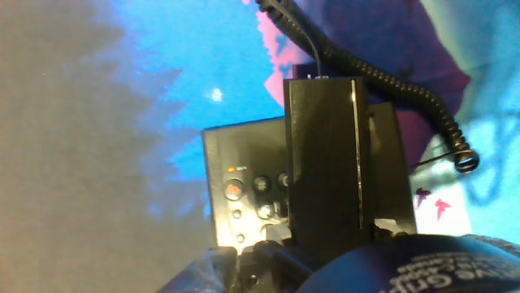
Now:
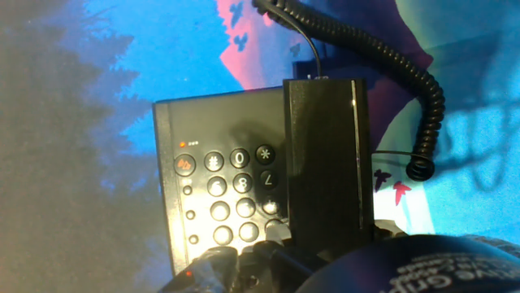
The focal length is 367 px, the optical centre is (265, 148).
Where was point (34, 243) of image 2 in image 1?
[83, 272]
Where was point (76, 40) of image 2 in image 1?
[128, 73]
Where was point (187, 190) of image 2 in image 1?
[236, 214]
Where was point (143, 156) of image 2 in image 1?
[192, 182]
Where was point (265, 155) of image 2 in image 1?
hidden
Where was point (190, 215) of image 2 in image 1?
[240, 238]
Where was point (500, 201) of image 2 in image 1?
out of view
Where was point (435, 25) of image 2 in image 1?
[471, 47]
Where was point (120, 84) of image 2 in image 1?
[169, 113]
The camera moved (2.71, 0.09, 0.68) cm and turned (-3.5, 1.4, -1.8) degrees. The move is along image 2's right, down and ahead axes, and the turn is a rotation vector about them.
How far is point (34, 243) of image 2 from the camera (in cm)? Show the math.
In image 1: (83, 272)
Lens distortion: small
Corrected for the turn = (83, 272) rotated by (3.5, -1.4, 1.8) degrees = (72, 243)
Disparity in x = 72 - 34 = 38 px
Pixels from centre = 72 - 265 = -193 px
Depth = (focal length · move right - pixels from centre · move ahead) / disparity = (367 · 2.71 - (-193) · 0.68) / 38 = (994.57 - (-131.24)) / 38 = 1125.81 / 38 = 29.6 cm
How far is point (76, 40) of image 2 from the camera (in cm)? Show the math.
In image 1: (128, 73)
Lens distortion: small
Corrected for the turn = (128, 73) rotated by (3.5, -1.4, 1.8) degrees = (118, 44)
Disparity in x = 118 - 76 = 42 px
Pixels from centre = 118 - 265 = -147 px
Depth = (focal length · move right - pixels from centre · move ahead) / disparity = (367 · 2.71 - (-147) · 0.68) / 42 = (994.57 - (-99.96)) / 42 = 1094.53 / 42 = 26.1 cm
